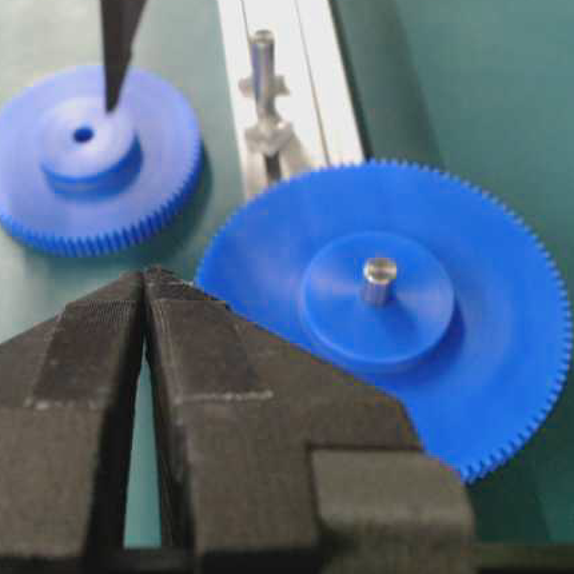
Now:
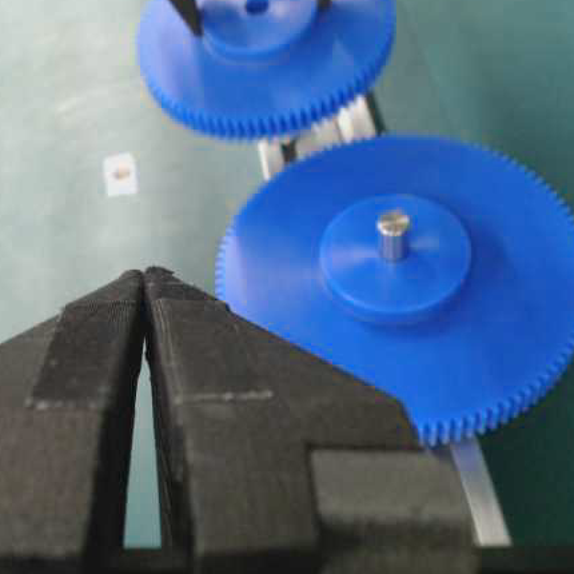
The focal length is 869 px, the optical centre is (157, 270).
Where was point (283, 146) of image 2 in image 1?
[266, 157]
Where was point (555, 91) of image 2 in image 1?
[545, 121]
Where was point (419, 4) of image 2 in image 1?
[414, 10]
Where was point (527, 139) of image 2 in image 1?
[513, 170]
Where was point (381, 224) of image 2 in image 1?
[367, 270]
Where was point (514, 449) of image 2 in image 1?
[474, 499]
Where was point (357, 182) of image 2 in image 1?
[342, 212]
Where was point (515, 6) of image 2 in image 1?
[512, 23]
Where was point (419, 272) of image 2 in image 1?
[401, 321]
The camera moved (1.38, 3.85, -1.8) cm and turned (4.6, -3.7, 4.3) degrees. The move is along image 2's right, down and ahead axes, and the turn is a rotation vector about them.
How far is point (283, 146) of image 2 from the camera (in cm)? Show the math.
In image 1: (266, 157)
Lens distortion: small
Without the rotation = (266, 157) rotated by (-4.6, 3.7, -4.3) degrees = (316, 217)
Disparity in y = 217 − 146 = 71 px
Pixels from centre = 217 − 270 = -53 px
Depth = (focal length × move down − pixels from centre × move ahead) / disparity = (869 × 3.85 − (-53) × (-1.8)) / 71 = (3345.65 − 95.4) / 71 = 3250.25 / 71 = 45.8 cm
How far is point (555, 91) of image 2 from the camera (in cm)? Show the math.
In image 1: (545, 121)
Lens distortion: small
Without the rotation = (545, 121) rotated by (-4.6, 3.7, -4.3) degrees = (599, 157)
Disparity in y = 157 − 91 = 66 px
Pixels from centre = 157 − 270 = -113 px
Depth = (focal length × move down − pixels from centre × move ahead) / disparity = (869 × 3.85 − (-113) × (-1.8)) / 66 = (3345.65 − 203.4) / 66 = 3142.25 / 66 = 47.6 cm
